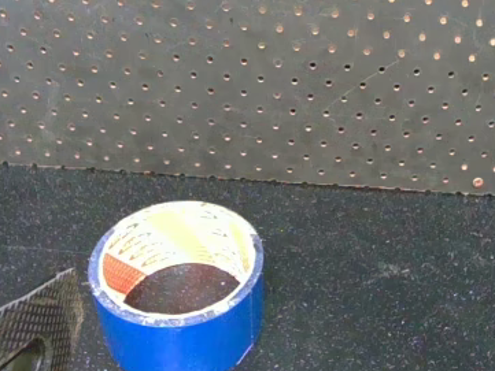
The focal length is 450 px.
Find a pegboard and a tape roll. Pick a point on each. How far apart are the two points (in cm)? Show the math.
Pegboard: pixel (457, 37), depth ≈ 32.2 cm
Tape roll: pixel (195, 342), depth ≈ 21.5 cm
Offset across the image ≈ 23.7 cm
Depth offset = 32.2 - 21.5 = 10.7 cm
Straight-line distance = √(offset across the image² + depth offset²) = √(23.7² + 10.7²) = 26.0 cm
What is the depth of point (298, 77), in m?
0.341
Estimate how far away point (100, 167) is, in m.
0.385
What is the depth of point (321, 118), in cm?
35.4
